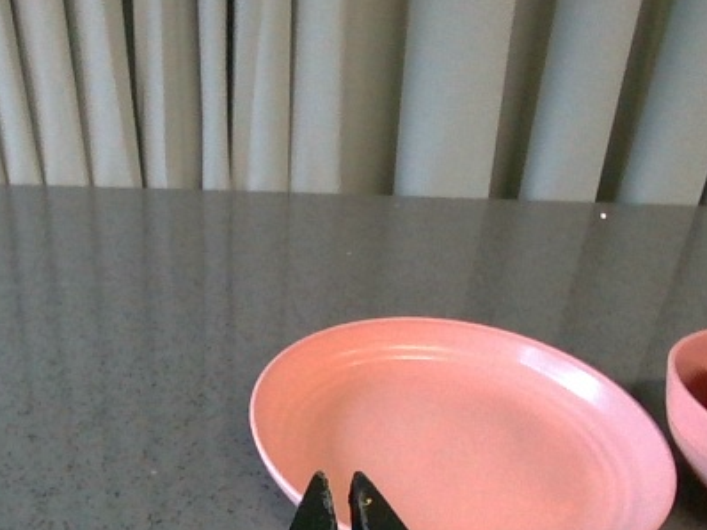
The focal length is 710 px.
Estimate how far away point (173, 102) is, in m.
0.675
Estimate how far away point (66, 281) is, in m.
0.528
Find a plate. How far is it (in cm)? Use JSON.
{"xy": [519, 465], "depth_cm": 34.6}
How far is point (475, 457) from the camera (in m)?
0.350
